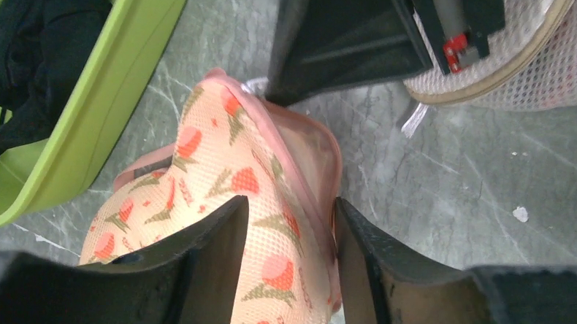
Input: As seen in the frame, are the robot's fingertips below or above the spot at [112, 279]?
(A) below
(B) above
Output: B
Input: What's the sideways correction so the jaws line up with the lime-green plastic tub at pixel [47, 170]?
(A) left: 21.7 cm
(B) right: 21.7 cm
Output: A
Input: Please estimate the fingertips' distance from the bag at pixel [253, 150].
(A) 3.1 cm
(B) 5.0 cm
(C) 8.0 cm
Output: A
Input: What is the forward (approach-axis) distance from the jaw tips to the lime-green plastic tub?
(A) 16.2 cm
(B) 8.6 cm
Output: B
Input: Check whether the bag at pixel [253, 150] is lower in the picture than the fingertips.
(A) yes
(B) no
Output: B
